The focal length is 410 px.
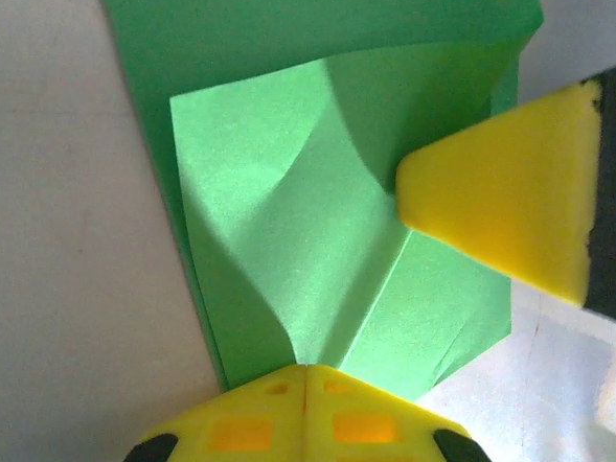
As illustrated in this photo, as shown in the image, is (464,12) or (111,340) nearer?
(111,340)

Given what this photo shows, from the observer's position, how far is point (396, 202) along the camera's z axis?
93 mm

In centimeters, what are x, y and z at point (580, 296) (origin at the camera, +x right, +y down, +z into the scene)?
(4.2, 1.0, 6.4)

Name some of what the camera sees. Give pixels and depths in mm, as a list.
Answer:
- table (47, 248): 57 mm

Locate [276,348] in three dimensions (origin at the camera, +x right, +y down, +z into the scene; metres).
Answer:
(-0.007, 0.024, 0.085)

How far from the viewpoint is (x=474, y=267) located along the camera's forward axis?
11.9 cm

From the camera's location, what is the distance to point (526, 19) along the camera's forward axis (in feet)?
0.344

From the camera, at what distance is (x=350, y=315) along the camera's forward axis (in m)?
0.095

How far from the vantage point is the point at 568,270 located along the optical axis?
0.211ft

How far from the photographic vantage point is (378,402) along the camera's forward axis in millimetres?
72

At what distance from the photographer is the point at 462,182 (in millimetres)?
77

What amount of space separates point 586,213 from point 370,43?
0.048 m

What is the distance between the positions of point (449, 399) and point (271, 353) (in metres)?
0.075

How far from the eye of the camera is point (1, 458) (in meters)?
0.061

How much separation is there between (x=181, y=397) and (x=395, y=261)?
5.6 cm

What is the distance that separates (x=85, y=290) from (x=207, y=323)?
2.2cm

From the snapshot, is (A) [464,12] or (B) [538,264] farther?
(A) [464,12]

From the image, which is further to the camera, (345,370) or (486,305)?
(486,305)
